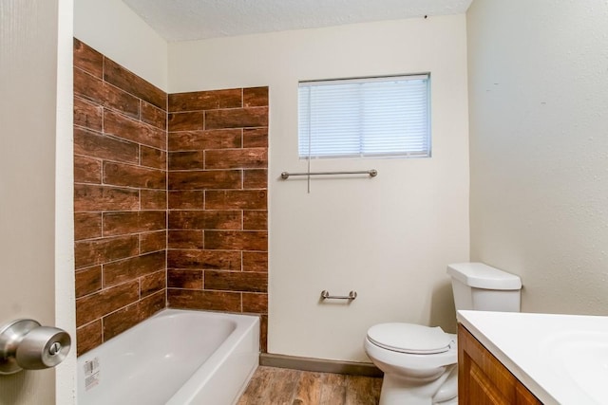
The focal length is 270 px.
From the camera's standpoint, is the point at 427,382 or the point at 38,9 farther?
the point at 427,382

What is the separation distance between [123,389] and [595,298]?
226 cm

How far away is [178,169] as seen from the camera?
2.06 meters

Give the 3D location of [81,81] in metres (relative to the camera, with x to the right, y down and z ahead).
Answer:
(-1.16, -0.63, 1.40)

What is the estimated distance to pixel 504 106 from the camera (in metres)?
1.37

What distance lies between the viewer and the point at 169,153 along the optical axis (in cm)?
207

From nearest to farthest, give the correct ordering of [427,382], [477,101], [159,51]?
[427,382] < [477,101] < [159,51]

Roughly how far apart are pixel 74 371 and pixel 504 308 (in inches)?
61.7

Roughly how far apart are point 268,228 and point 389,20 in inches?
65.2

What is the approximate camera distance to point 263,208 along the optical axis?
6.41 feet

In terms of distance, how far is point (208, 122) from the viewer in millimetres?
2012

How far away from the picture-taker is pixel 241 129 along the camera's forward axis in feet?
6.47

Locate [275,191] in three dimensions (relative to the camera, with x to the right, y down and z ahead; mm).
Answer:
(-204, -83, 1961)

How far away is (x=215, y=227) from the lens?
2020mm

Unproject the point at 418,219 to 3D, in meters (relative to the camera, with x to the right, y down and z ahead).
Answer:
(0.77, 0.11, 1.81)

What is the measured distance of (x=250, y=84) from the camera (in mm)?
1994

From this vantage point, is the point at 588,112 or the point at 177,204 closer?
the point at 588,112

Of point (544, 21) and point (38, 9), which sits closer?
point (38, 9)

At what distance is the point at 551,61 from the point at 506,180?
54 centimetres

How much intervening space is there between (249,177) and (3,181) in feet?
5.41

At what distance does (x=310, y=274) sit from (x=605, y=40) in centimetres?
173

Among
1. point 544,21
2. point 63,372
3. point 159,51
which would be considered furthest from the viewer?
point 159,51

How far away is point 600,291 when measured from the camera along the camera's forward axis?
0.86m
